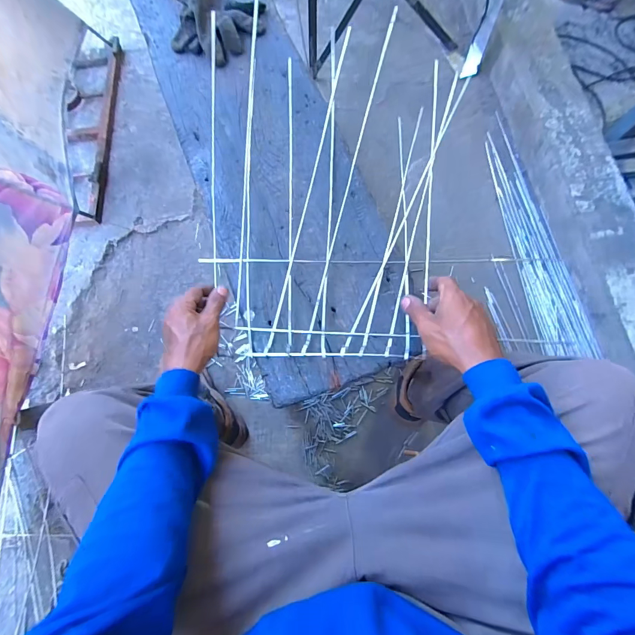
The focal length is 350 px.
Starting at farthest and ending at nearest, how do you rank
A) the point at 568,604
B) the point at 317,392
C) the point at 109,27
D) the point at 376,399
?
the point at 109,27 > the point at 376,399 > the point at 317,392 > the point at 568,604

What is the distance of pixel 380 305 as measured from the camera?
0.487 m

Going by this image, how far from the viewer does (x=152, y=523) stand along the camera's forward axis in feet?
1.015

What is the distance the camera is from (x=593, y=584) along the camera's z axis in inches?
10.63

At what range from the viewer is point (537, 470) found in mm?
309

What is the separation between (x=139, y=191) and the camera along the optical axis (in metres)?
1.016

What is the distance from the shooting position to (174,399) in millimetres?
368

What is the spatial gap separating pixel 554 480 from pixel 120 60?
5.113 ft

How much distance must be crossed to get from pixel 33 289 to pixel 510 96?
1.397 m

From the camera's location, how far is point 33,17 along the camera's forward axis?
960mm

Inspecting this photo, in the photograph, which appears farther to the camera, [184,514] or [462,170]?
[462,170]

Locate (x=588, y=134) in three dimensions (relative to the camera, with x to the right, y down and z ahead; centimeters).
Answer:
(69.0, -46.8, 89.4)

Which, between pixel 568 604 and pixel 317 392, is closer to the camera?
pixel 568 604

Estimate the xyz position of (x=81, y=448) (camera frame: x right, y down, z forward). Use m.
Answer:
(-0.249, 0.137, 0.363)

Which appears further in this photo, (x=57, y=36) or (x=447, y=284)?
(x=57, y=36)

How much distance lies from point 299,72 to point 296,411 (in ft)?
2.274

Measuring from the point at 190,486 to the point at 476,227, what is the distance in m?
0.932

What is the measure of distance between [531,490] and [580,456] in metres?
0.057

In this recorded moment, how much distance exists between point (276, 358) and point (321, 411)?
415mm

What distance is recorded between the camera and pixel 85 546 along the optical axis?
0.294m

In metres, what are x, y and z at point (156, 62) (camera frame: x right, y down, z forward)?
(-0.290, -0.459, 0.603)

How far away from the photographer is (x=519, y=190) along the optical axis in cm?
97.3

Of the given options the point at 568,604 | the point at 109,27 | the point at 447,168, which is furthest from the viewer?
the point at 109,27
